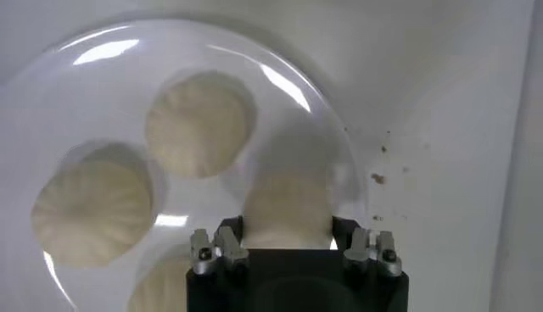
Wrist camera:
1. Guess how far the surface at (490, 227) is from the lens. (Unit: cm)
Depth: 26.9 cm.
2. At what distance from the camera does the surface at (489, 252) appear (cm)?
The depth is 27.0 cm.
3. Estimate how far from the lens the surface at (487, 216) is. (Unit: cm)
The depth is 26.8 cm.
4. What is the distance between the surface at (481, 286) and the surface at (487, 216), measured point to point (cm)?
6.9 cm
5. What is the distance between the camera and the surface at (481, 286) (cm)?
27.0 cm.
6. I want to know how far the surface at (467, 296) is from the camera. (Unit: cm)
The camera is 27.3 cm from the surface at (467, 296).
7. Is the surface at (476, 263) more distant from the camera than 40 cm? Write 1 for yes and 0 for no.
0
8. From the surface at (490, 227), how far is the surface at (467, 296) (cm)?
That's roughly 7.2 cm.
